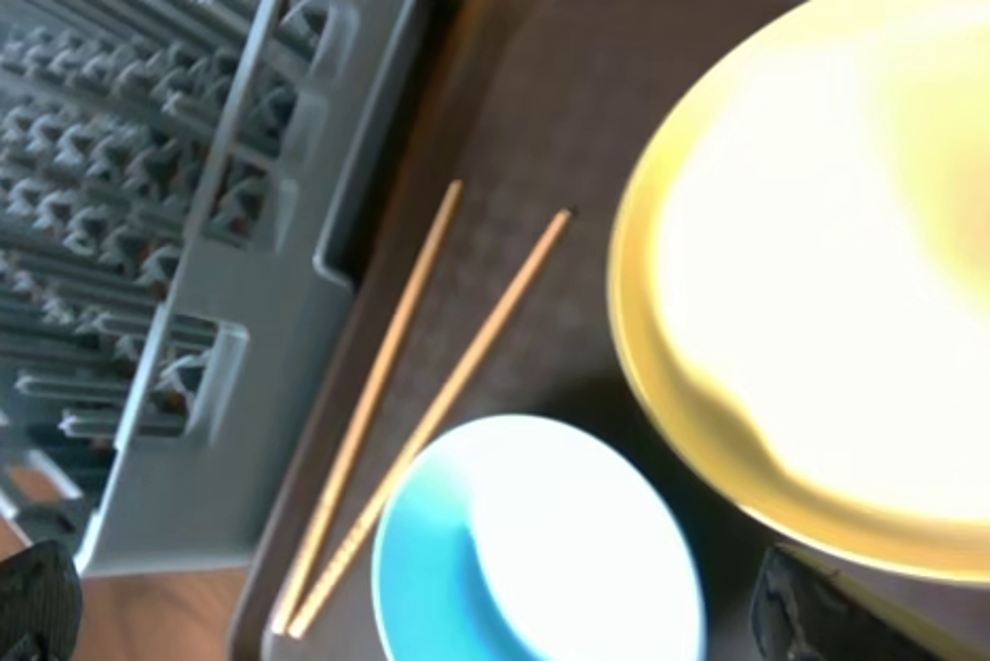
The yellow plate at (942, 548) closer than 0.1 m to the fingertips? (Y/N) N.
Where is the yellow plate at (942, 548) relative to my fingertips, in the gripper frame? Right by 0.153 m / down by 0.061 m / forward by 0.084 m.
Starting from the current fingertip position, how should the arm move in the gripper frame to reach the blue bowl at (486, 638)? Right by 0.031 m / down by 0.148 m / forward by 0.132 m.
